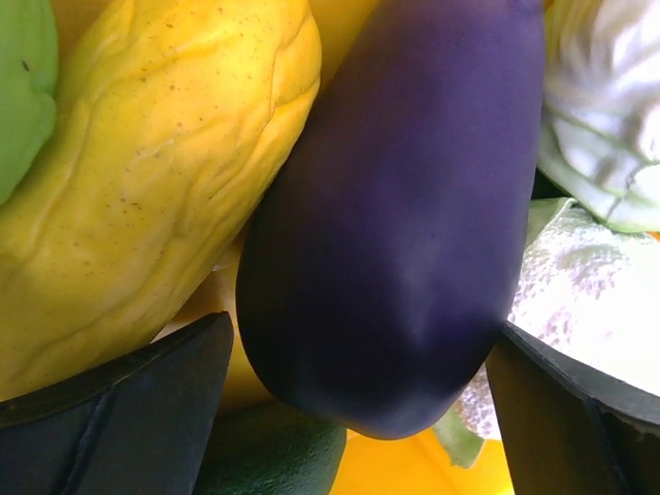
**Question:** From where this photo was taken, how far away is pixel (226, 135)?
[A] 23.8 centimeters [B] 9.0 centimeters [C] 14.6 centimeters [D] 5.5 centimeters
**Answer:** [B]

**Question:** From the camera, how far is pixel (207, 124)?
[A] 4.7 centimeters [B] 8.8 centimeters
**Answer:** [B]

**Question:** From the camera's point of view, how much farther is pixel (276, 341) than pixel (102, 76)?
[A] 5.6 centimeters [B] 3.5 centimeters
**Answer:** [B]

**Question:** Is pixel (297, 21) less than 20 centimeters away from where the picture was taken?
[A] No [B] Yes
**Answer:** [B]

